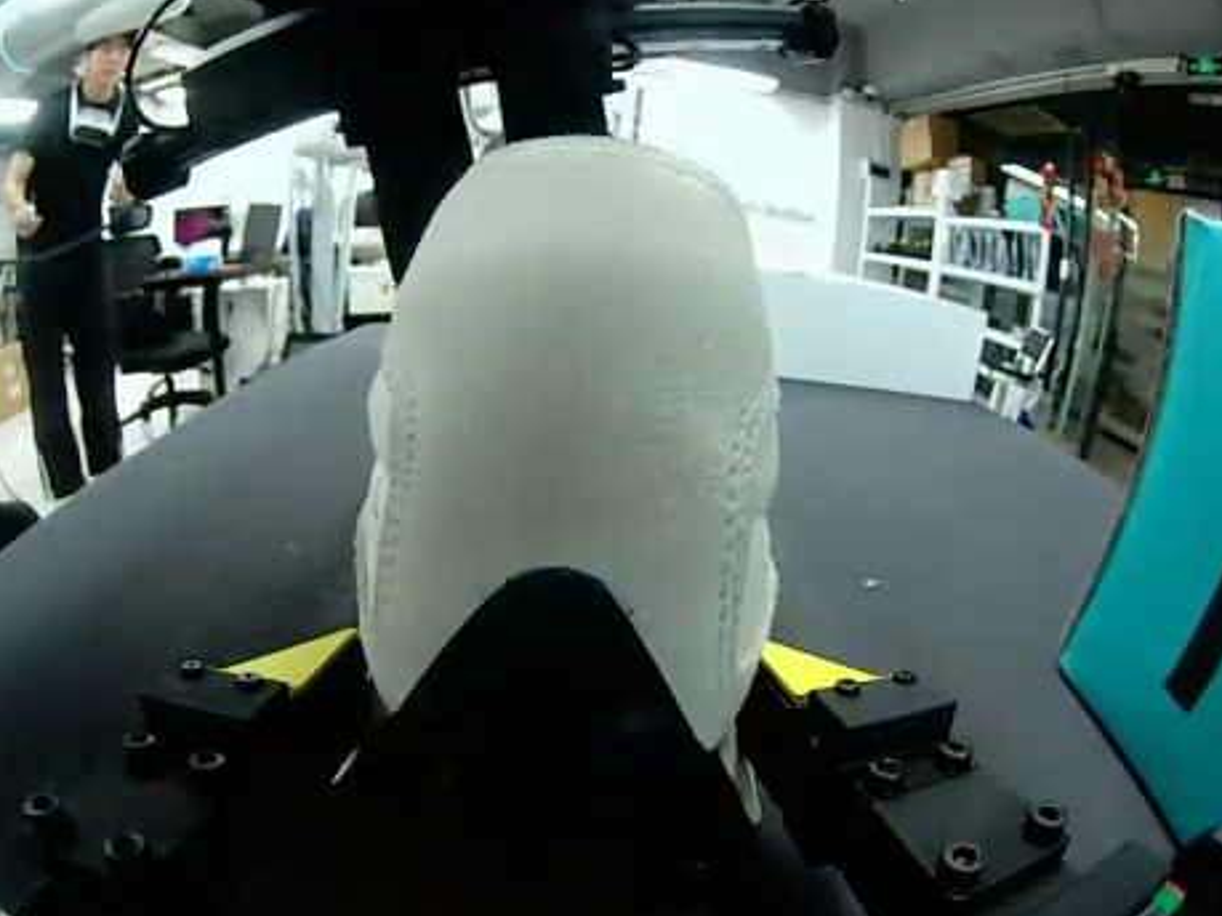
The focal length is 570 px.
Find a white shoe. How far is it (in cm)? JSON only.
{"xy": [576, 395], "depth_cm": 7.2}
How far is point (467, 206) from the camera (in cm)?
7.7
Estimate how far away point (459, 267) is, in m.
0.07
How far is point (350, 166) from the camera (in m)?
1.80
